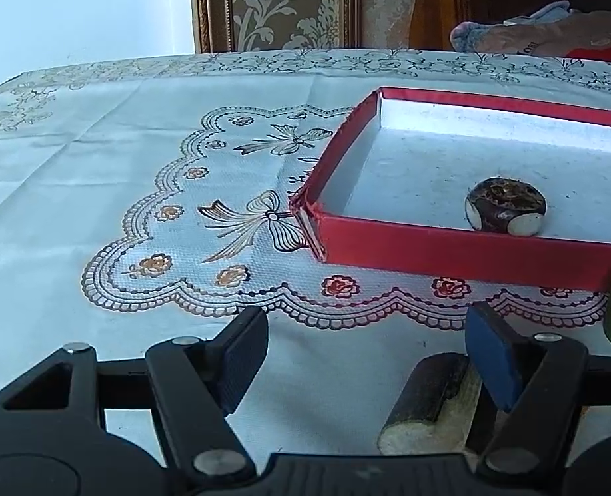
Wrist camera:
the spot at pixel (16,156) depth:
39 centimeters
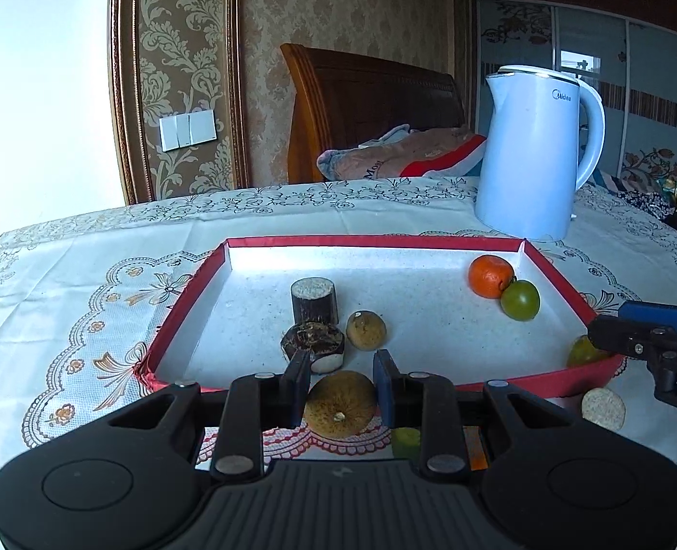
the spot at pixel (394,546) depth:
4 centimeters
